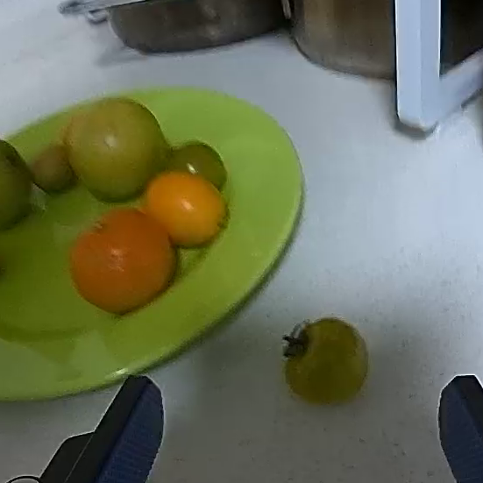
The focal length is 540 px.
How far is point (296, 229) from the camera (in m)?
0.249
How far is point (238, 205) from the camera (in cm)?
24.5
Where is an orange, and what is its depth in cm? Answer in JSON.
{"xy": [124, 258], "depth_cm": 19.6}
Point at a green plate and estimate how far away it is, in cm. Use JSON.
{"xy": [17, 337], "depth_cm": 20.4}
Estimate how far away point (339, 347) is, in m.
0.171
